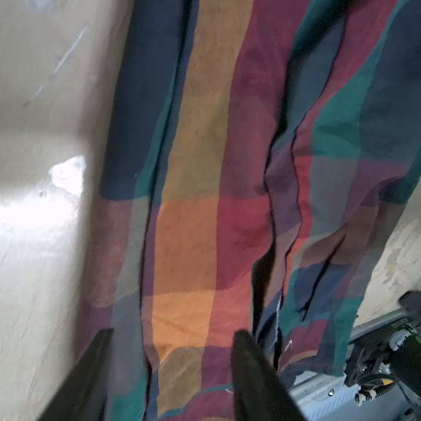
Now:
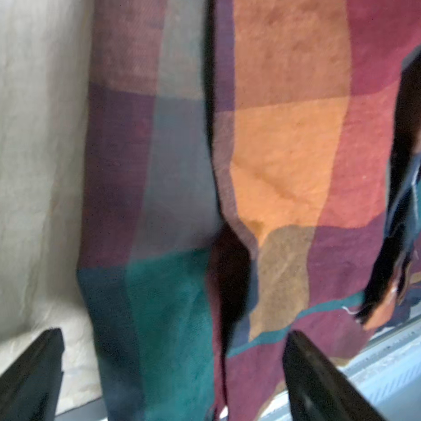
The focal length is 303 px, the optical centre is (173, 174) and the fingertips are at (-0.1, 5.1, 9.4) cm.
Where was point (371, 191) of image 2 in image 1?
[235, 329]
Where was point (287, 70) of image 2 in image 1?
[183, 275]
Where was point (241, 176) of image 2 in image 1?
[157, 323]
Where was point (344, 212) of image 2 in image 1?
[220, 339]
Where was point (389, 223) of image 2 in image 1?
[256, 338]
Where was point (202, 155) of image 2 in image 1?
[136, 316]
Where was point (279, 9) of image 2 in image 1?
[179, 248]
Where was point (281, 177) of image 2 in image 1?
[181, 324]
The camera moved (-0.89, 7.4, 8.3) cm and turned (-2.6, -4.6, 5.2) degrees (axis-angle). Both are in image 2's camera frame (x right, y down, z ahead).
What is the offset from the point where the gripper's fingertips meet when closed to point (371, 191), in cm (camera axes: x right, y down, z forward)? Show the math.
Match in image 1: (235, 329)
Lens distortion: small, but non-square pixels can throw off triangulation
Depth ≈ 11.6 cm
Right of the camera = (x - centre x) × depth / focal length = (371 - 173) × 11.6 / 303 = 7.6 cm
Down from the camera = (y - centre y) × depth / focal length = (191 - 174) × 11.6 / 303 = 0.7 cm
From the fingertips = (right, down, depth) - fingertips = (7.6, 0.7, 11.6) - (-0.1, 5.1, 9.4) = (7.7, -4.4, 2.2) cm
Would the fingertips close on that exact spot? no
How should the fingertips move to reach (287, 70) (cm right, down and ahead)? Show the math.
Match in image 1: (183, 275)
Lens distortion: small, but non-square pixels can throw off triangulation
Depth ≈ 8.6 cm
Right of the camera ≈ 3.3 cm
Down from the camera ≈ -2.8 cm
From the fingertips = (right, down, depth) - fingertips = (3.3, -2.8, 8.6) - (-0.1, 5.1, 9.4) = (3.4, -7.9, -0.8) cm
Would the fingertips close on that exact spot? no
